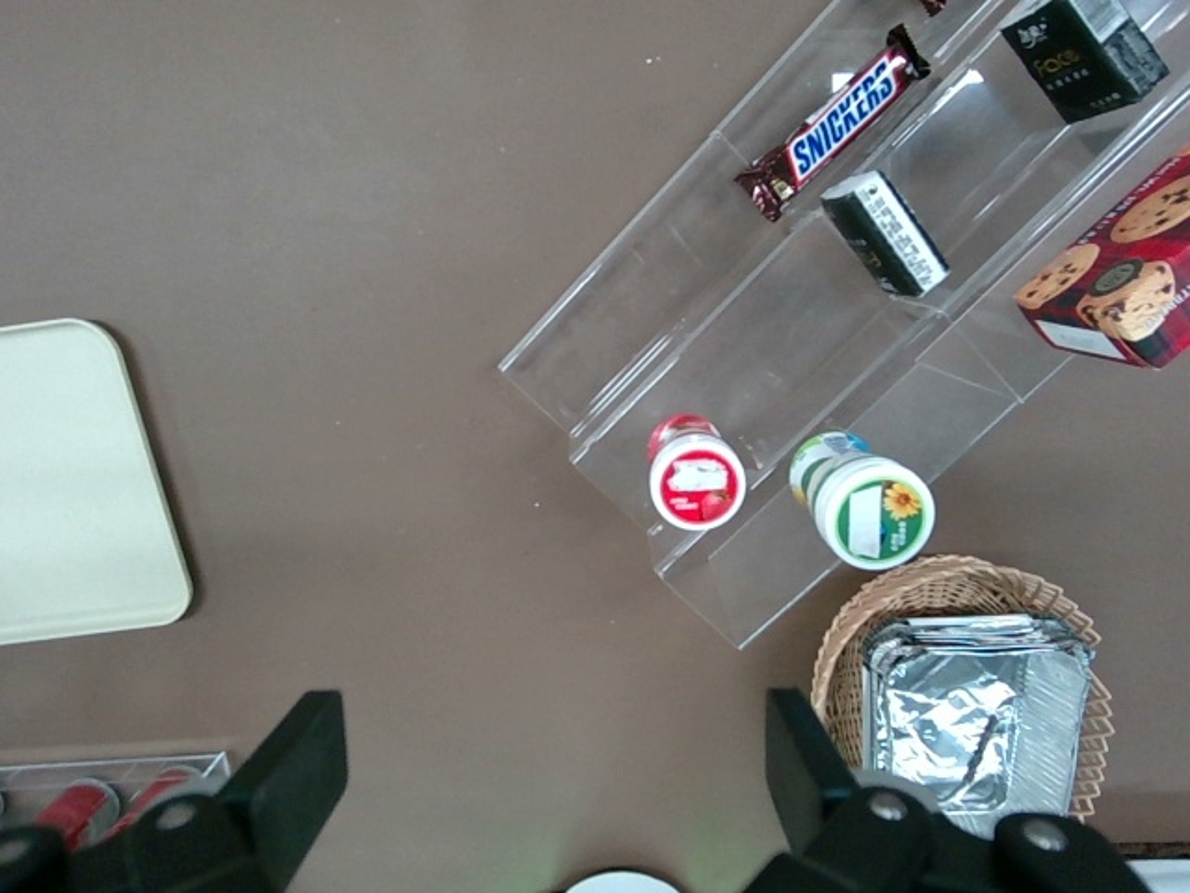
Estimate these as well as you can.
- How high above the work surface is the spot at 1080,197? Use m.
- 0.136 meters.
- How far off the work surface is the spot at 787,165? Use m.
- 0.048 meters.
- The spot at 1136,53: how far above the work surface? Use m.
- 0.154 meters.
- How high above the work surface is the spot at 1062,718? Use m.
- 0.076 meters.
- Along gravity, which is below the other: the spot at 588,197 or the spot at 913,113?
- The spot at 588,197.
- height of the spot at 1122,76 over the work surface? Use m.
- 0.154 meters.
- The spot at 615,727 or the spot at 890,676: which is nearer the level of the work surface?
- The spot at 615,727.
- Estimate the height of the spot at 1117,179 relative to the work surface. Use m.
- 0.133 meters.
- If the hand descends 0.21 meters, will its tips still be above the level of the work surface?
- Yes.
